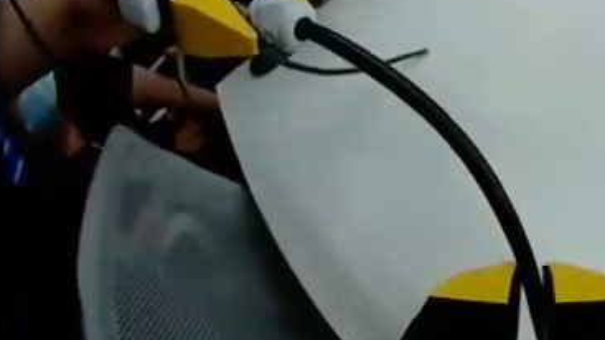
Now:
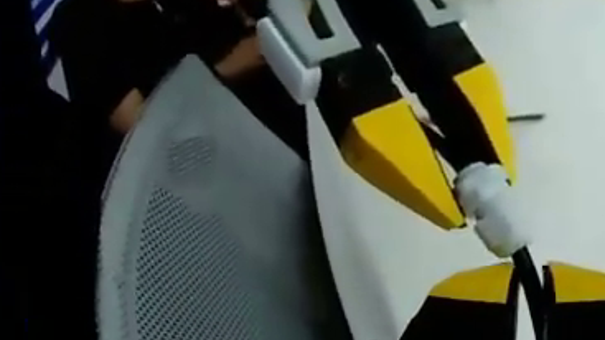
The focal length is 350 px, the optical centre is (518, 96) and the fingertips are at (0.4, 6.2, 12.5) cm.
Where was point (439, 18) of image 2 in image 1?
out of view
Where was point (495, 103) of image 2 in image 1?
out of view
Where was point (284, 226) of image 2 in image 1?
[238, 249]
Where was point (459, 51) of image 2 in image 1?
out of view
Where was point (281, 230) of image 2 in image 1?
[236, 250]
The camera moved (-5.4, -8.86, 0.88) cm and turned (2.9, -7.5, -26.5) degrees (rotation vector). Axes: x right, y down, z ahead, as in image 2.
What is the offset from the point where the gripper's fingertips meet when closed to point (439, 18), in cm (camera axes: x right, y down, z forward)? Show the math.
Same point in image 1: out of view, so can't triangulate
Estimated depth ≈ 13.4 cm
Right of the camera = (x - centre x) × depth / focal length = (439 - 518) × 13.4 / 350 = -3.0 cm
Down from the camera = (y - centre y) × depth / focal length = (18 - 96) × 13.4 / 350 = -3.0 cm
From the fingertips = (right, down, depth) - fingertips = (-3.0, -3.0, 13.4) - (0.4, 6.2, 12.5) = (-3.4, -9.2, 0.9) cm
Between the fingers? no
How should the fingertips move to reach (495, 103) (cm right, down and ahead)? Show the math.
Same point in image 1: out of view, so can't triangulate
Estimated depth ≈ 13.3 cm
Right of the camera = (x - centre x) × depth / focal length = (495 - 518) × 13.3 / 350 = -0.9 cm
Down from the camera = (y - centre y) × depth / focal length = (103 - 96) × 13.3 / 350 = 0.3 cm
From the fingertips = (right, down, depth) - fingertips = (-0.9, 0.3, 13.3) - (0.4, 6.2, 12.5) = (-1.3, -5.9, 0.8) cm
Between the fingers? no
